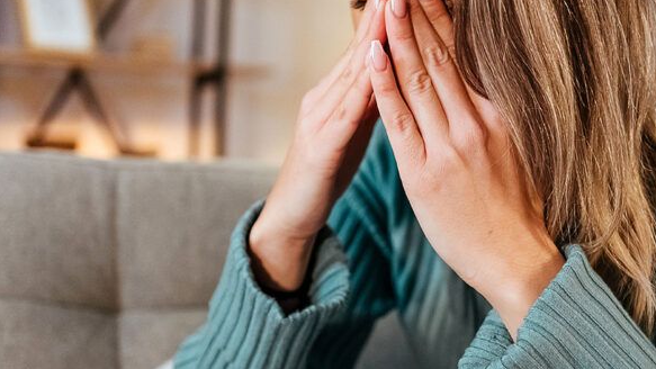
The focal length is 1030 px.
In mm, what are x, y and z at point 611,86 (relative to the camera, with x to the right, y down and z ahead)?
(225, -78, 807)

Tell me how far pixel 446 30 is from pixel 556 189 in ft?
0.50

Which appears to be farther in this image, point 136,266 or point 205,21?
point 205,21

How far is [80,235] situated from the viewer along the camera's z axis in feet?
4.08

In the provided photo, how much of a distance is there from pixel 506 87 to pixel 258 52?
3.11m

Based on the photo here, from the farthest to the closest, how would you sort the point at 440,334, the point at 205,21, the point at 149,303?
the point at 205,21, the point at 149,303, the point at 440,334

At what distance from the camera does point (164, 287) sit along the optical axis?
1283 mm

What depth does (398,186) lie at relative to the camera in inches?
44.1

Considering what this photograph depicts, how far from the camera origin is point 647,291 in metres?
0.78

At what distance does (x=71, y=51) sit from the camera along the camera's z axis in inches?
132

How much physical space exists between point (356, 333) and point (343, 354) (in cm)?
3

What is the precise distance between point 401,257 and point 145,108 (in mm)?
2733

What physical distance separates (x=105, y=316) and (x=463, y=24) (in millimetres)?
657

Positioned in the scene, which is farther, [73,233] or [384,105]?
[73,233]

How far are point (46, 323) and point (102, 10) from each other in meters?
2.62

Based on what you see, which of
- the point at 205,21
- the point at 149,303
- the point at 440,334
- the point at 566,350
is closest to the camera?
the point at 566,350

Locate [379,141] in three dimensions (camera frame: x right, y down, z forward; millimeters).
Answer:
(57, -48, 1130)

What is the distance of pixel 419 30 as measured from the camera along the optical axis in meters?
0.82

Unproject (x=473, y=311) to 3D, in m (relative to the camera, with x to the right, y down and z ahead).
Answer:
(0.15, 0.13, 1.04)

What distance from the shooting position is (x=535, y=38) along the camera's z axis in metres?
0.78

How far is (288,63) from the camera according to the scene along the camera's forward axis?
12.7 feet

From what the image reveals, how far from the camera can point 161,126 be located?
3760mm

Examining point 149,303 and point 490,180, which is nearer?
point 490,180
